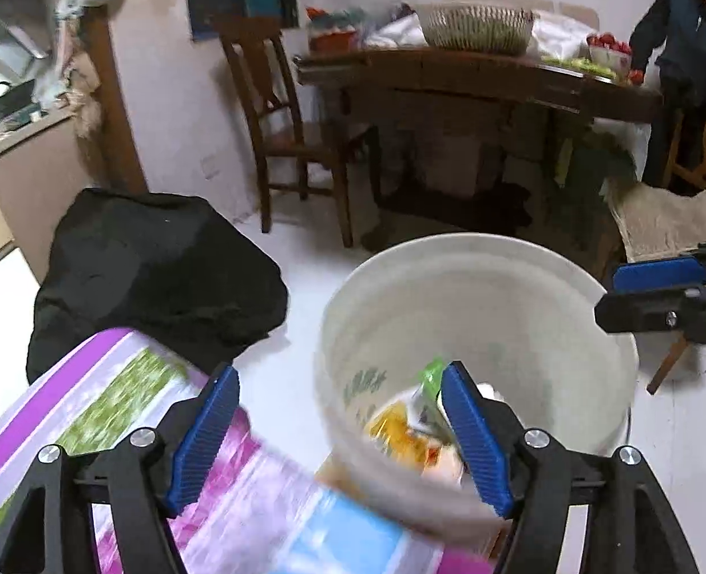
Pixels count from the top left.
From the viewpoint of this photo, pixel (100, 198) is 100.5 cm away.
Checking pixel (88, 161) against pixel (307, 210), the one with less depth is pixel (88, 161).
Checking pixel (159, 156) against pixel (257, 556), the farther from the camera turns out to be pixel (159, 156).
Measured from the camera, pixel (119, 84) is 84.4 cm away.
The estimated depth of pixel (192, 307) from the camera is 87.3 cm.
